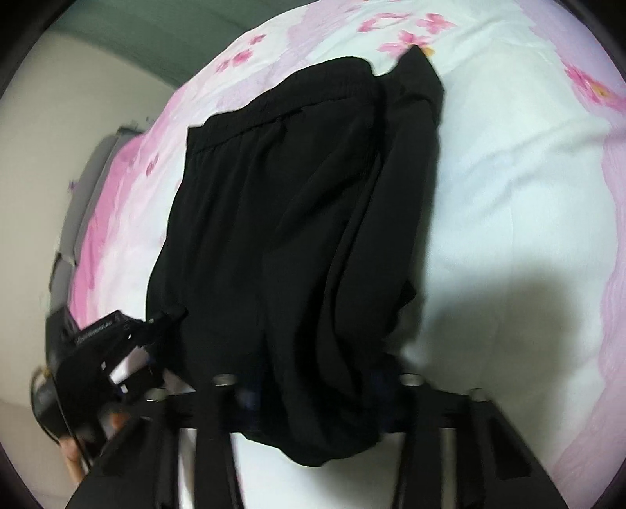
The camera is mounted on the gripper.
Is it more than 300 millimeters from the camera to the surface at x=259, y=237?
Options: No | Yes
No
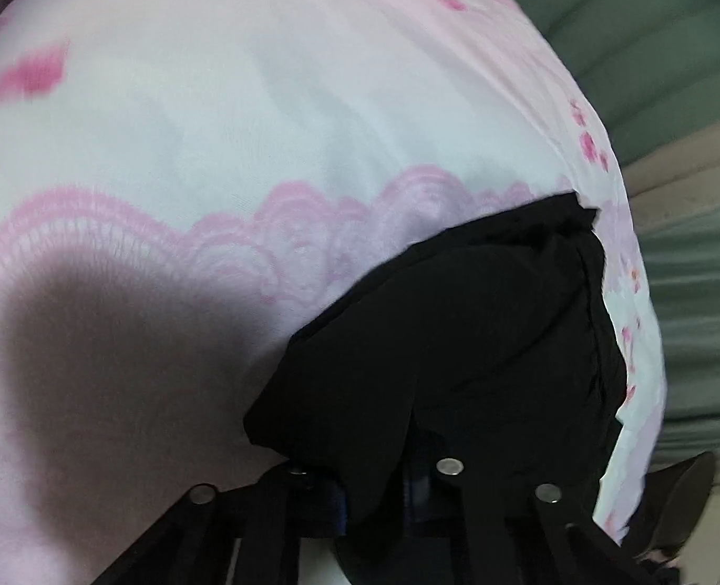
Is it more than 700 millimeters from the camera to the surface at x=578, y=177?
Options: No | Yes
No
